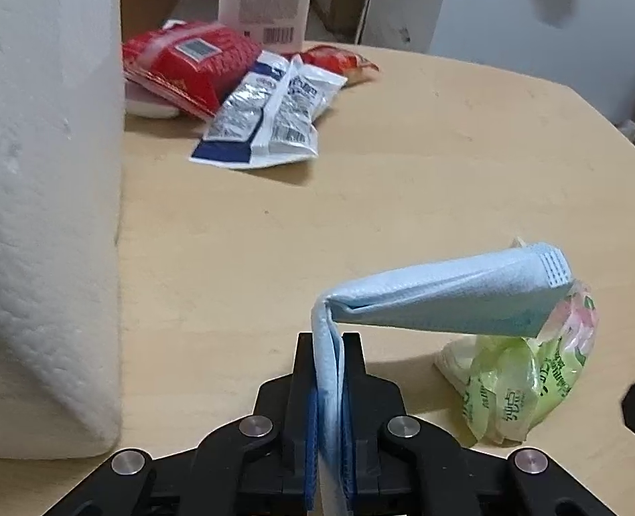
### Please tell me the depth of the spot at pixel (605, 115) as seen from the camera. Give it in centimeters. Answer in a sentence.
The spot at pixel (605, 115) sits 175.0 cm from the camera.

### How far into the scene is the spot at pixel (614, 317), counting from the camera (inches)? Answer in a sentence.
From the lens, the spot at pixel (614, 317) is about 7.7 in away.

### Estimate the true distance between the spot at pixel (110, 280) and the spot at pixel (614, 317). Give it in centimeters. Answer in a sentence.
In the real scene, the spot at pixel (110, 280) and the spot at pixel (614, 317) are separated by 26.1 cm, point to point.

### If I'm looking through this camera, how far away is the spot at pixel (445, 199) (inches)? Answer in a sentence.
The z-distance from the camera to the spot at pixel (445, 199) is 9.6 in.

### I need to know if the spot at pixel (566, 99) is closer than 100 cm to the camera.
yes

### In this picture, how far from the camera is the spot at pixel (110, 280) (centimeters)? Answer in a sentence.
The depth of the spot at pixel (110, 280) is 14.6 cm.

